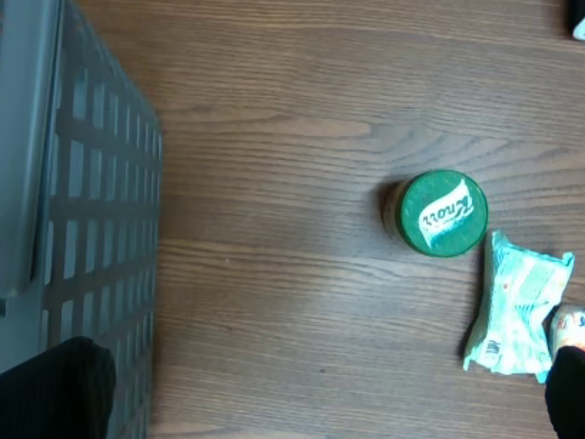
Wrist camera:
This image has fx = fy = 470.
Q1. How far forward until the jaws are level with the green-lidded jar @ (435,209) (centimeters)?
A1. ~22.8 cm

Q2. How far ahead of the fingertips is the grey basket @ (13,135), measured along the gripper's pointing direction (centimeters)?
A2. ~7.2 cm

Q3. In order to align with the green-lidded jar @ (435,209), should the arm translate left or right?
A3. right

Q4. what's the side-to-side gap from the fingers to the grey basket @ (13,135)
I need it in centimeters.
A4. left by 9.9 cm

Q5. In the hand cam, gripper up or down to aim squarely at the grey basket @ (13,135)?
A5. up

